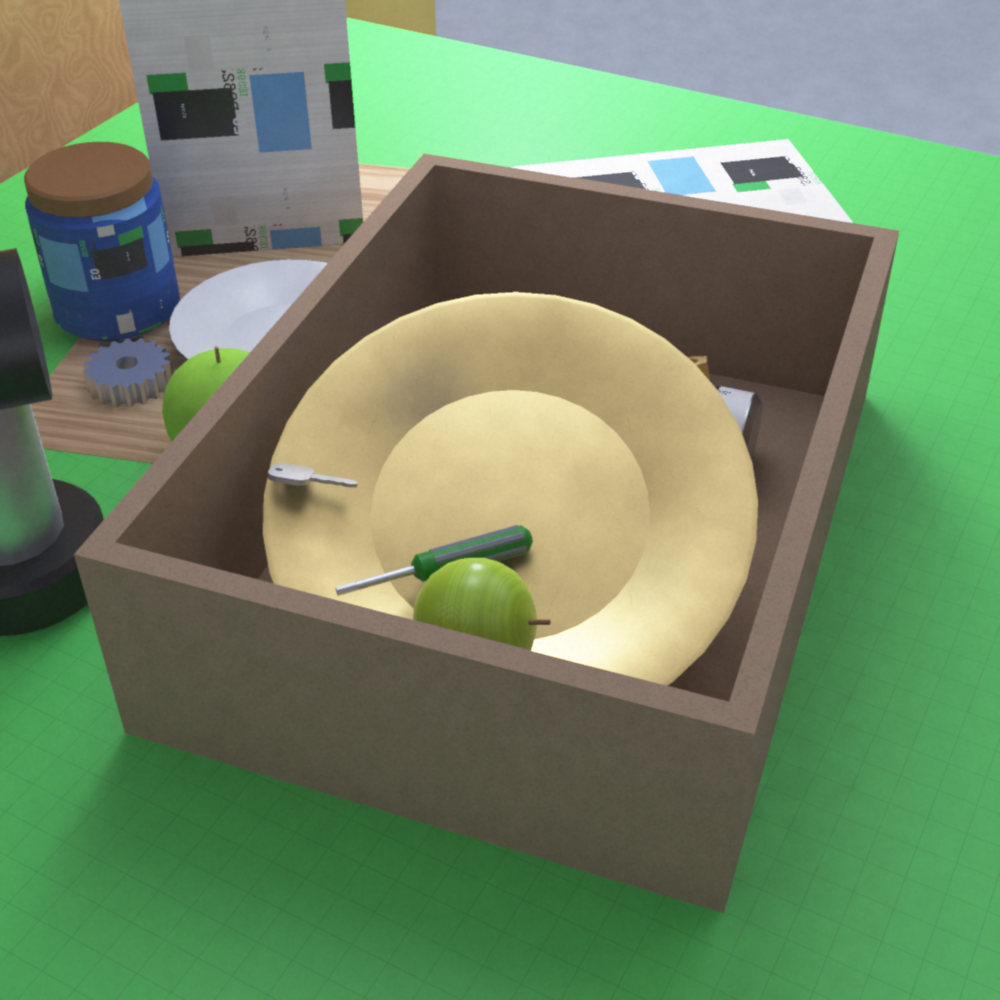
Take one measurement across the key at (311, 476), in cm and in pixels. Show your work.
True size ≈ 4.4 cm
Opposite edges: (268, 471), (357, 483)
Size in pixels = √((357 - 268)² + (483 - 471)²) = 90 px
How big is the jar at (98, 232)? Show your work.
True size ≈ 13.1 cm
Opposite edges: (81, 143), (120, 339)
Size in pixels = √((120 - 81)² + (339 - 143)²) = 200 px
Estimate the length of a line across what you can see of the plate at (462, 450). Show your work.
True size ≈ 24.2 cm
Opposite edges: (296, 408), (756, 527)
Size in pixels = √((756 - 296)² + (527 - 408)²) = 475 px
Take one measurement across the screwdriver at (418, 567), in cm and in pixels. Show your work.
True size ≈ 9.9 cm
Opposite edges: (336, 591), (531, 536)
Size in pixels = √((531 - 336)² + (591 - 536)²) = 203 px
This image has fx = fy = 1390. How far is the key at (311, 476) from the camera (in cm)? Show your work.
Distance from the camera = focal length · true size / size in pixels = 1390 · 4.4 / 90 = 68.0 cm
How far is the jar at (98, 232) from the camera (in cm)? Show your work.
Distance from the camera = focal length · true size / size in pixels = 1390 · 13.1 / 200 = 91.0 cm
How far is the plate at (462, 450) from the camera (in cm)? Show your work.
Distance from the camera = focal length · true size / size in pixels = 1390 · 24.2 / 475 = 70.8 cm
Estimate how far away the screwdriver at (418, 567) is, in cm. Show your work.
Distance from the camera = focal length · true size / size in pixels = 1390 · 9.9 / 203 = 67.8 cm
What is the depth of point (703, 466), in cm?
70.0
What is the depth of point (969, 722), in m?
0.684
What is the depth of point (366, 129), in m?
1.183
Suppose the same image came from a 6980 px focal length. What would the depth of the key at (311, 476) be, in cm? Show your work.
Distance from the camera = focal length · true size / size in pixels = 6980 · 4.4 / 90 = 341.2 cm
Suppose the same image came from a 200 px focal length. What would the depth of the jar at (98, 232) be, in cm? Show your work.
Distance from the camera = focal length · true size / size in pixels = 200 · 13.1 / 200 = 13.1 cm
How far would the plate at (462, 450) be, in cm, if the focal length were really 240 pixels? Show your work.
Distance from the camera = focal length · true size / size in pixels = 240 · 24.2 / 475 = 12.2 cm
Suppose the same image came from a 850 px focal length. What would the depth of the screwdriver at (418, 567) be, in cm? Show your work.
Distance from the camera = focal length · true size / size in pixels = 850 · 9.9 / 203 = 41.5 cm
